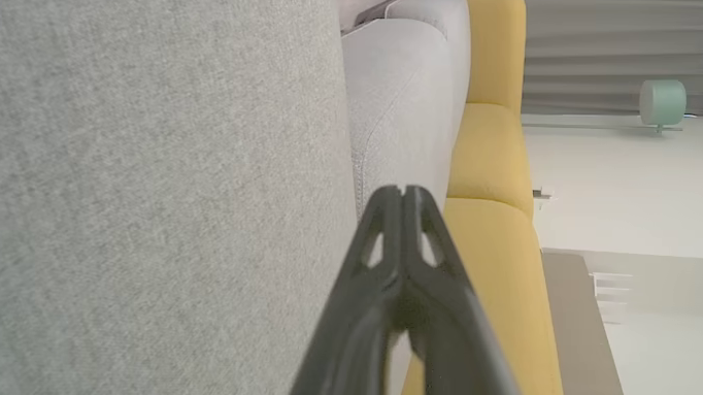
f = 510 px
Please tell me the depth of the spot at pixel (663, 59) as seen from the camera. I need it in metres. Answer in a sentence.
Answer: It's roughly 3.226 metres from the lens.
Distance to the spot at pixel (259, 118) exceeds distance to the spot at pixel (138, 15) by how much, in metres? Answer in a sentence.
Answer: The gap is 0.076 metres.
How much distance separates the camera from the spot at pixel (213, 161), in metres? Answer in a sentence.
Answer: I'd estimate 0.195 metres.
